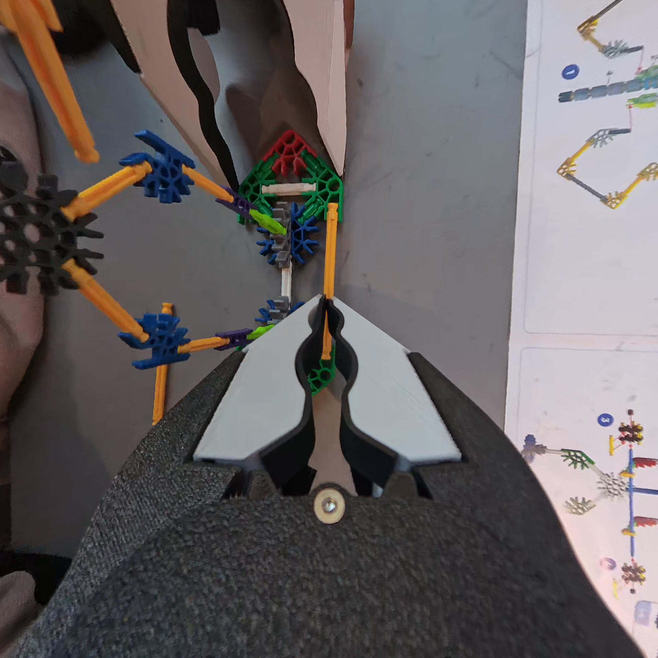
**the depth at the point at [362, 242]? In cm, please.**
The depth is 15.9 centimetres.

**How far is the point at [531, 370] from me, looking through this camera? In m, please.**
Around 0.145 metres.

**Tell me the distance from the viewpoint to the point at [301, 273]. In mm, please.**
The point at [301, 273] sits about 168 millimetres away.

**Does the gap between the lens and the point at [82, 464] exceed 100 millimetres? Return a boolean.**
True

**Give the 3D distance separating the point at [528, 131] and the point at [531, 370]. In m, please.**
approx 0.120 metres

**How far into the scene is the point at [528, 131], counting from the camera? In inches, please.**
5.4 inches or so.

